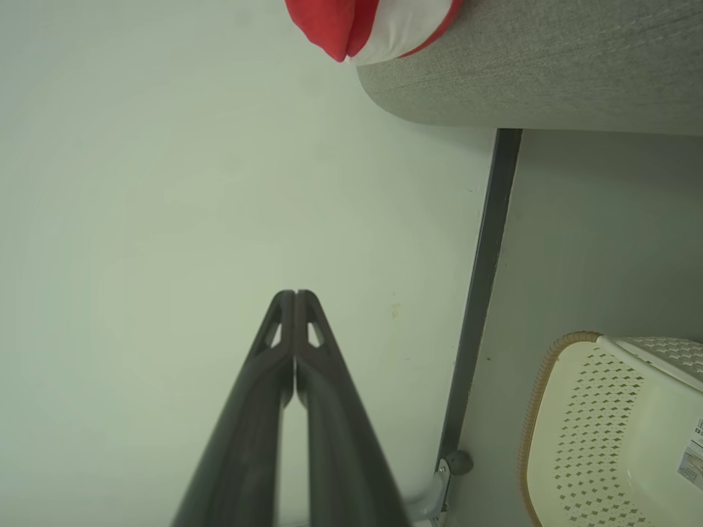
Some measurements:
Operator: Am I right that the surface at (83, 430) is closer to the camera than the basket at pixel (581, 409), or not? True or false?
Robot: False.
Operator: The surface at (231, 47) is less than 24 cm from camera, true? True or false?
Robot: False.
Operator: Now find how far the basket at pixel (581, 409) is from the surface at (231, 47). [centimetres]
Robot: Around 66.0 cm, point to point.
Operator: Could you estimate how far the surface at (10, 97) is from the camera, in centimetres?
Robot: Its depth is about 43.5 cm.
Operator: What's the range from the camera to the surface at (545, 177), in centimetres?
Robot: Somewhere near 61.7 cm.
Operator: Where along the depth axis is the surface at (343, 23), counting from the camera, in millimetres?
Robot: 189 mm.
